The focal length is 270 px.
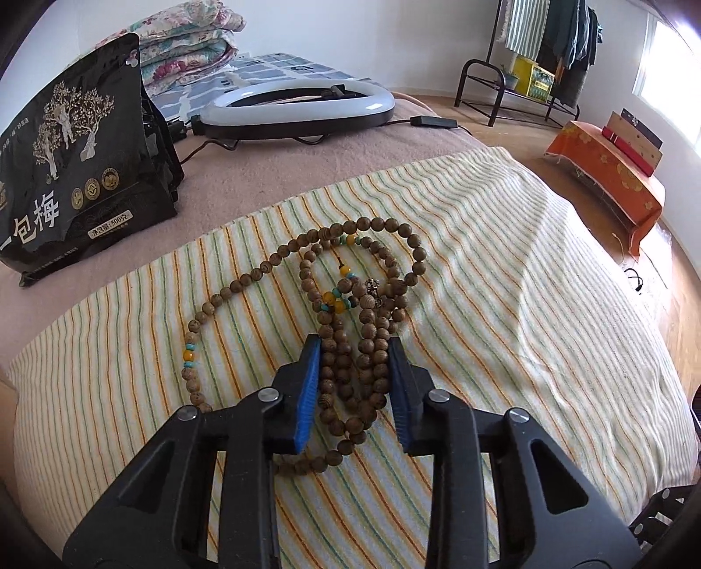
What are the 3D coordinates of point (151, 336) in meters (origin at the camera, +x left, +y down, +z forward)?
(0.105, 0.032, 0.111)

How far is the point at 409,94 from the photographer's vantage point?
1505mm

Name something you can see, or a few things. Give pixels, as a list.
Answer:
- wooden bead necklace (350, 306)

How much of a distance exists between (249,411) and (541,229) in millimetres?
230

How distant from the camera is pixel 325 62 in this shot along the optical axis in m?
1.14

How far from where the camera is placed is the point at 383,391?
98 millimetres

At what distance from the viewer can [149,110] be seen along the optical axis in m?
0.12

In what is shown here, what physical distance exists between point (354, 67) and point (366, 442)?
5.616ft

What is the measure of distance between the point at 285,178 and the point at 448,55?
1.96 m

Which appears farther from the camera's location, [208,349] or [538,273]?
[538,273]

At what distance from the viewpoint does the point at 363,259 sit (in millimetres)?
149

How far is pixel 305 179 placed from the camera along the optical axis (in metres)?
0.20

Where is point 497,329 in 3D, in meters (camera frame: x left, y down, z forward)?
(-0.079, 0.029, 0.128)

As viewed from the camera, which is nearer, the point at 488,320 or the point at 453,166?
the point at 488,320

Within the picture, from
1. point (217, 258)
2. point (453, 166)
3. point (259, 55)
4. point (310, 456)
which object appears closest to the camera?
point (310, 456)

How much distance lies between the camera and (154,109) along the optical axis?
0.13 meters

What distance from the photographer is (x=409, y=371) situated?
0.09 meters

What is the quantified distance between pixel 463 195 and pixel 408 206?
0.172ft
